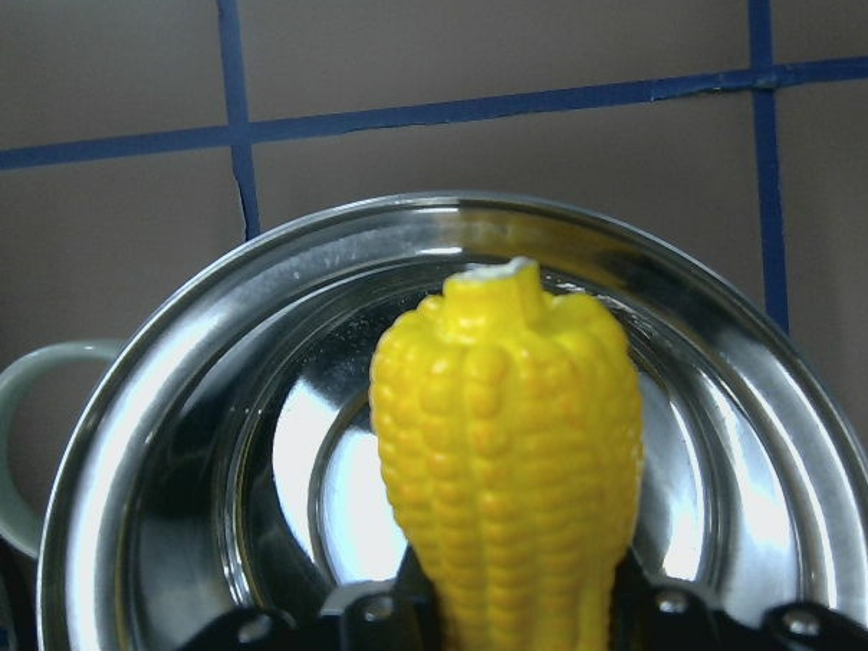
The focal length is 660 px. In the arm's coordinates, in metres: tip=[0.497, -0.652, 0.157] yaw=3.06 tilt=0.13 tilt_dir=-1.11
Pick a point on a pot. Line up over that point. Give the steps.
Pot: at (219, 486)
Spot straight below the gripper: (513, 551)
Error right in the picture ≈ -0.109 m
Error up in the picture ≈ -0.004 m
Picture right, in the arm's axes = (cos(yaw), sin(yaw)) = (cos(3.06), sin(3.06)) = (-0.997, 0.082)
Picture up, in the arm's axes = (-sin(yaw), cos(yaw)) = (-0.082, -0.997)
Move = error right × picture right + error up × picture up = -0.109 × (-0.997, 0.082) + (-0.004) × (-0.082, -0.997) = (0.109, -0.005) m
Target = tip + move = (0.497, -0.652) + (0.109, -0.005) = (0.606, -0.657) m
Distance to move = √(0.109² + (-0.005)²) = 0.109 m
Lined up already (within 0.02 m)? 0.109 ≥ 0.02, so no
